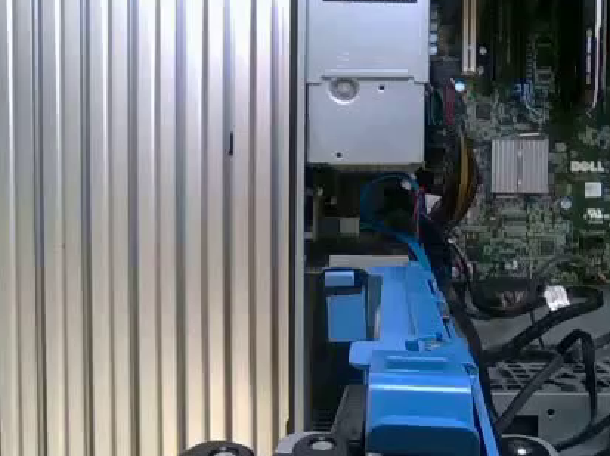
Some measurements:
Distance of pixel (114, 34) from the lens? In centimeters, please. 49.5 centimeters
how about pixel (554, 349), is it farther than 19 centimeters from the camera yep
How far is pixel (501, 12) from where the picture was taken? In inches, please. 17.0 inches
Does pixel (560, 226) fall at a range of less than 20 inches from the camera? yep
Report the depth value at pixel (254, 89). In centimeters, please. 48.7 centimeters
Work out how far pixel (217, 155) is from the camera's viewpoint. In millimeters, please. 492 millimeters
